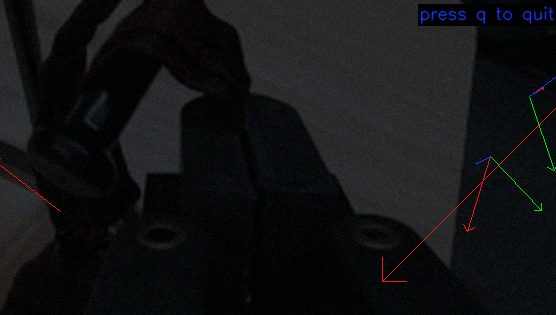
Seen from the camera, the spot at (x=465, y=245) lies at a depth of 106.7cm.
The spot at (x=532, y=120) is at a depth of 123.0cm.
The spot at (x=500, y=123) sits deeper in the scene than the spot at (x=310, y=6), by 84.3cm.
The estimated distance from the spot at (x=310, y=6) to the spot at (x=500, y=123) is 93.2cm.
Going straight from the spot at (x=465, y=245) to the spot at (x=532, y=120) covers 32.6cm.
